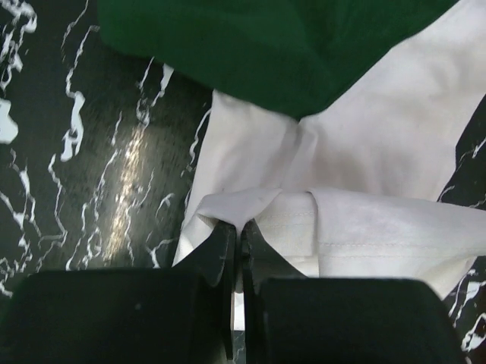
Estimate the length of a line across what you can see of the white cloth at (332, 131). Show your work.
Actual span ≈ 20.9 cm
Edge pixels: (210, 116), (454, 147)
Span in the image = √((454 - 210)² + (147 - 116)²) = 246 px
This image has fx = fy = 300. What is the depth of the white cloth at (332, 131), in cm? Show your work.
Depth = focal length · actual span / span in the image = 300 · 20.9 / 246 = 25.5 cm
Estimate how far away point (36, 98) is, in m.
0.22
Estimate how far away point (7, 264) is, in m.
0.24
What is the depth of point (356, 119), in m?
0.23
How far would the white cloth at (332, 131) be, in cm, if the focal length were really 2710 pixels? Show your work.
Depth = focal length · actual span / span in the image = 2710 · 20.9 / 246 = 230.2 cm
